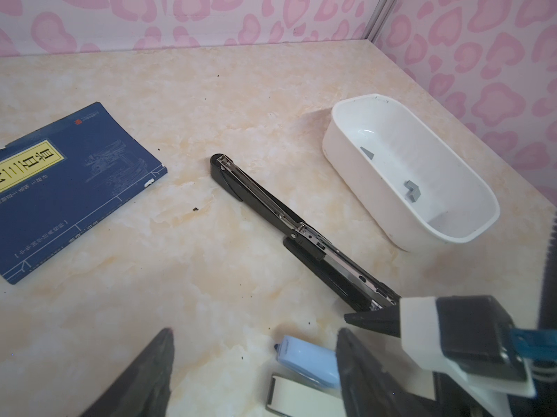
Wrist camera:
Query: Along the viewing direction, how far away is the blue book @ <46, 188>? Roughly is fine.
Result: 0.23 m.
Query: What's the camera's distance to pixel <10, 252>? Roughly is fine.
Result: 0.19 m.
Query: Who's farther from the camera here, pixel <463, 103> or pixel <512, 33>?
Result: Pixel <463, 103>.
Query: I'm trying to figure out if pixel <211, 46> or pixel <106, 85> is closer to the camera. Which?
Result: Pixel <106, 85>.
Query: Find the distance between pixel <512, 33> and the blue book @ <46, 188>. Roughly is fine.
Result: 0.86 m.
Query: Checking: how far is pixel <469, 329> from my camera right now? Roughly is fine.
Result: 0.13 m.
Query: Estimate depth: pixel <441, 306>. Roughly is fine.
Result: 0.14 m.
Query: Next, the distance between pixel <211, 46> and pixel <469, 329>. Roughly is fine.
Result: 0.56 m.
